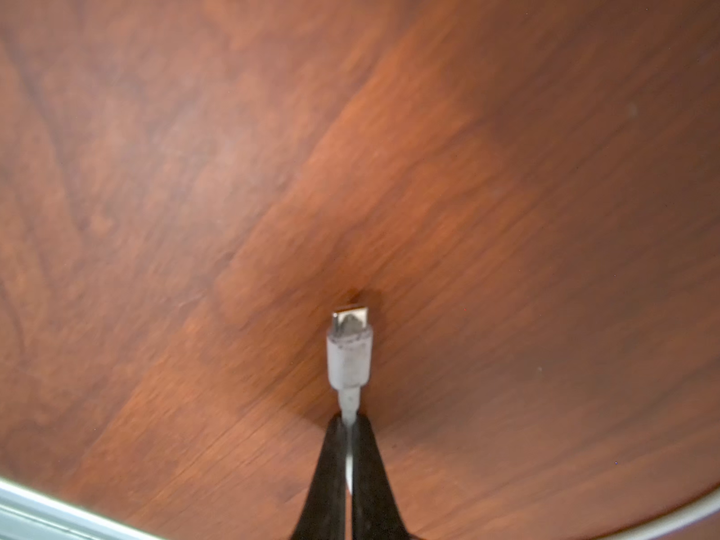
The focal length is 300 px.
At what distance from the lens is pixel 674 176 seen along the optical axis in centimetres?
6.1

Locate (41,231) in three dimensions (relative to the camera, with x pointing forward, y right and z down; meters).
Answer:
(0.064, -0.069, -0.008)

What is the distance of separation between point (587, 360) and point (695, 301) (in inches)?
1.06

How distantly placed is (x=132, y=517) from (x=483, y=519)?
137 mm

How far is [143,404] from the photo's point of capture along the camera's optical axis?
0.290 feet

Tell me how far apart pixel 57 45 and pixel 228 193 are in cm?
3.3

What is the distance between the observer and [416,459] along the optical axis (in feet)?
0.33

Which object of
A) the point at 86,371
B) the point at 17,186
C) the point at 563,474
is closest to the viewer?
the point at 17,186

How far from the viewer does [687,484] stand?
0.11 metres

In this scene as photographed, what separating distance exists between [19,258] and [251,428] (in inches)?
2.75

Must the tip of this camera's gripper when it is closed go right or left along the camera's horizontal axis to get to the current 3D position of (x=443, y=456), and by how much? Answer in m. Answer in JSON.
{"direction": "right", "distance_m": 0.029}

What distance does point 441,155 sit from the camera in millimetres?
58

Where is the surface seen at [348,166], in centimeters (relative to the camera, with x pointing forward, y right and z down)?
(5.9, -0.2, -1.9)

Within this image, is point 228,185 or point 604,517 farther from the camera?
point 604,517

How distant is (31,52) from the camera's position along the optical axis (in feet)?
0.16

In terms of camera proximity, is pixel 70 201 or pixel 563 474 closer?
pixel 70 201

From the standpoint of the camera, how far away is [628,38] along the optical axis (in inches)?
1.99

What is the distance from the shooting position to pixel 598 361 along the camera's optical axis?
0.274 ft

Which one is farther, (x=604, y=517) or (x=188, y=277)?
(x=604, y=517)

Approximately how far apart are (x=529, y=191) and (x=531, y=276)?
0.065ft

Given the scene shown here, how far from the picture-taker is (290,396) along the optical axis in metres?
0.09

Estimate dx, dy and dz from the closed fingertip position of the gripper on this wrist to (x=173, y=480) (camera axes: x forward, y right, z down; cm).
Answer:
(1.0, -6.5, 1.9)

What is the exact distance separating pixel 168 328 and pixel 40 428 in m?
0.06

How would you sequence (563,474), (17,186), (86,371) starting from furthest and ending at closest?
(563,474) → (86,371) → (17,186)

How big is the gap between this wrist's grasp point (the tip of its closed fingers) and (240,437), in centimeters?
3.7

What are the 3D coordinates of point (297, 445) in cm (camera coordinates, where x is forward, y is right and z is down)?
(9.8, -2.0, 5.3)

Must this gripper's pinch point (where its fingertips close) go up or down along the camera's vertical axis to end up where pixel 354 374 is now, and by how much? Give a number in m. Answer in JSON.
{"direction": "up", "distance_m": 0.025}
